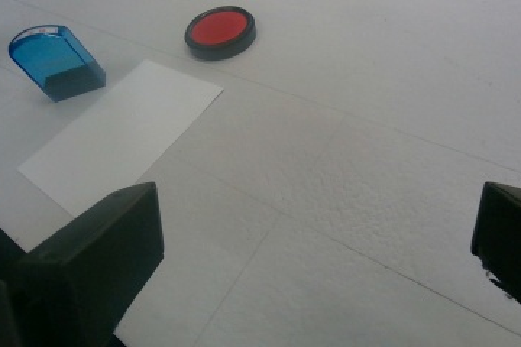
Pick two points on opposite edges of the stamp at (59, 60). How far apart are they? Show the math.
Real size ≈ 5.4 cm
Edges: (36, 84), (79, 41)
Apparent size = √((79 − 36)² + (84 − 41)²) = 61 px
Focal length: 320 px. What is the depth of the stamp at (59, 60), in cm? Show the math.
Depth = focal length × real size ÷ apparent size = 320 × 5.4 ÷ 61 = 28.3 cm
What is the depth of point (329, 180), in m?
0.207
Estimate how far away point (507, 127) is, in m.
0.208
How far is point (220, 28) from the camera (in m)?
0.300
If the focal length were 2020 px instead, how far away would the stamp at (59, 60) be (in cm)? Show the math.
Depth = focal length × real size ÷ apparent size = 2020 × 5.4 ÷ 61 = 178.8 cm
